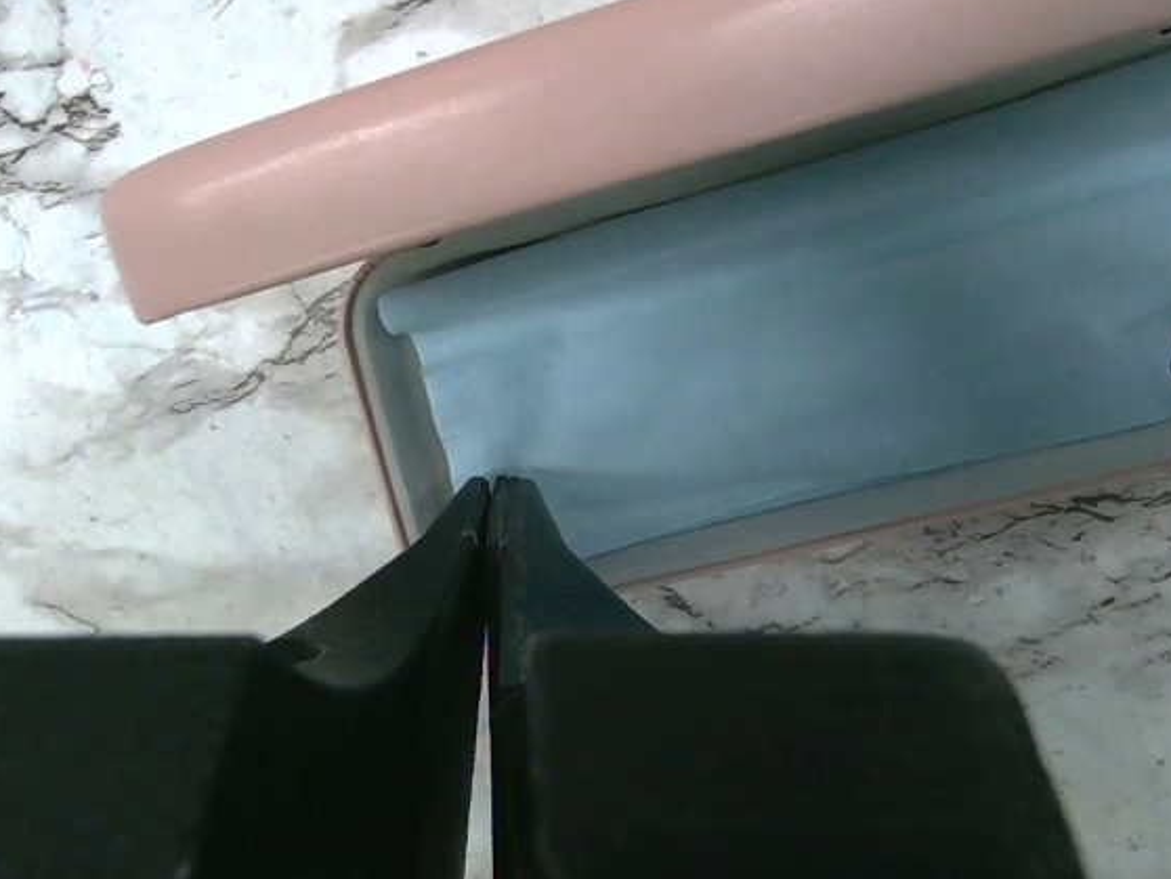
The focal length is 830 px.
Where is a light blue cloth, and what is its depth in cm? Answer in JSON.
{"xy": [800, 361], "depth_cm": 14.6}
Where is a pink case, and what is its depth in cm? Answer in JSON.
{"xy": [613, 80], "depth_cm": 6.9}
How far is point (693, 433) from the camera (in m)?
0.15
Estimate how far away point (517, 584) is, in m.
0.09
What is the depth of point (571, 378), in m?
0.15
